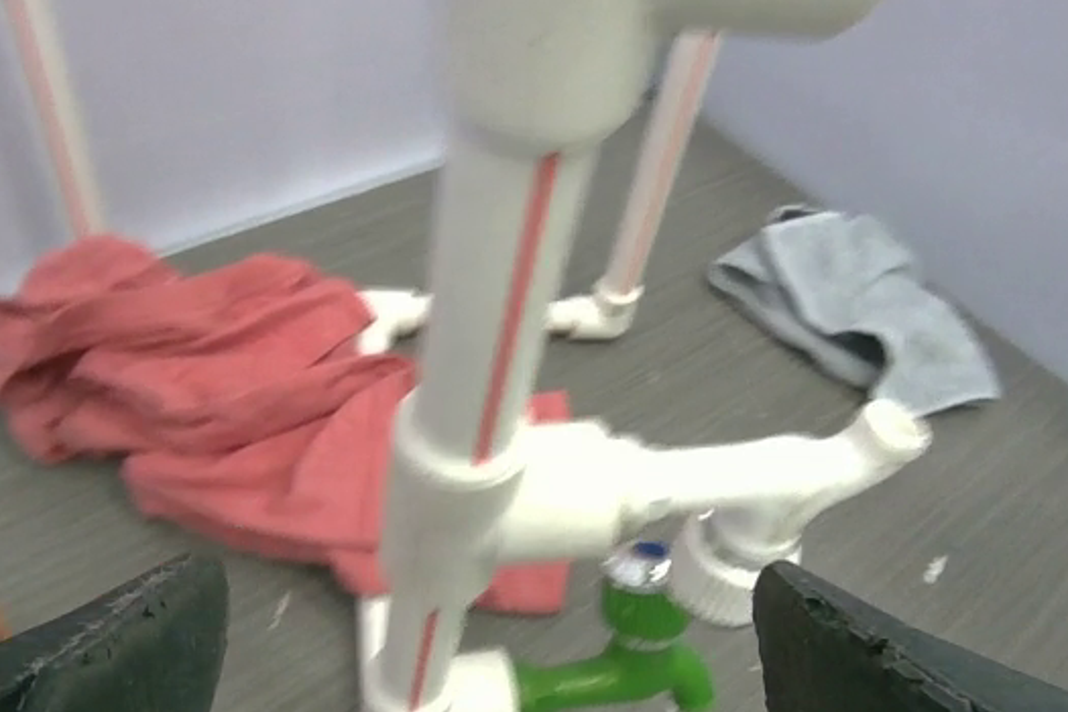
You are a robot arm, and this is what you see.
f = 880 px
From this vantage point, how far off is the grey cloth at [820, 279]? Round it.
Looks like 0.73 metres.
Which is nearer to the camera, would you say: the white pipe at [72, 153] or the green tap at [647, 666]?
Should be the green tap.
